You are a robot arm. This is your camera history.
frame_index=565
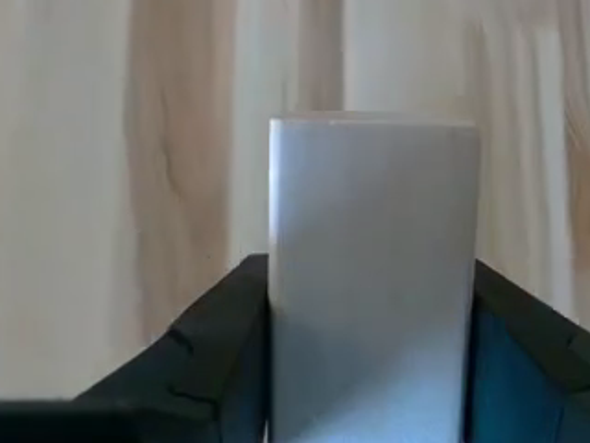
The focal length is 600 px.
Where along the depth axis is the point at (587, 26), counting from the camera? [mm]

Roughly 241mm.

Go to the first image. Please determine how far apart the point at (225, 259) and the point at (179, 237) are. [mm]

It comes to 20mm.

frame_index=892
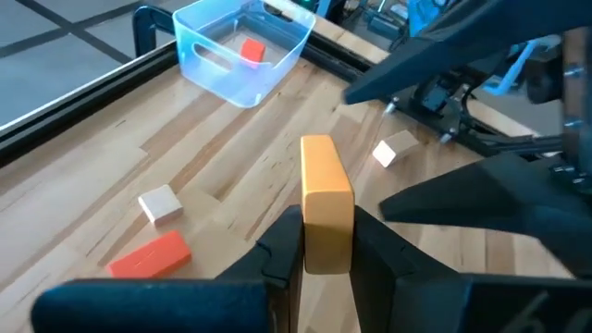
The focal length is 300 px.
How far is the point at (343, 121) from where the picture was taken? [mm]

468mm.

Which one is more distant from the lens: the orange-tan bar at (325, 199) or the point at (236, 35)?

The point at (236, 35) is the more distant one.

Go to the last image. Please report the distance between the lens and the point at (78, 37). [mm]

Close to 1665mm.

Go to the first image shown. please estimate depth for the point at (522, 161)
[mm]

About 237mm.

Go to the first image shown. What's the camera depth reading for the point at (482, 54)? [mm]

Somewhere near 240mm.

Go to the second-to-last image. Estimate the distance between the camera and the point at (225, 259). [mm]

It's 233mm away.

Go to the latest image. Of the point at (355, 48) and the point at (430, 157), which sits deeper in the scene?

The point at (355, 48), it's more distant.

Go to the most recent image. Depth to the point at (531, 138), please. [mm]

It's 473mm away.

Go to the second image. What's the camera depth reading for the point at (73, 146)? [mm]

I'd estimate 312mm.

